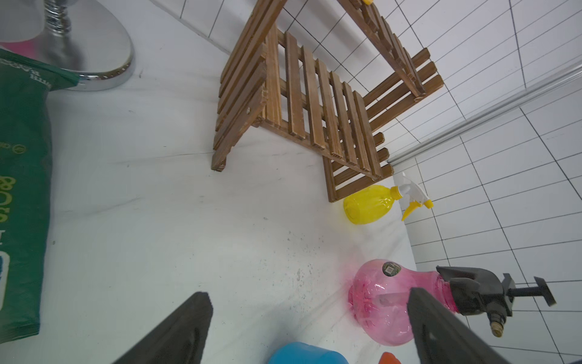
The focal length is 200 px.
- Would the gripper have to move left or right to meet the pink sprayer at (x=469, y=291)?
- right
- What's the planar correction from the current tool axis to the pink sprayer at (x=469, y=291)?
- 25.1 cm to the right, then 18.2 cm down
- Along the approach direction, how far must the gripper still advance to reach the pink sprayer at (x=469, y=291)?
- roughly 13.9 cm
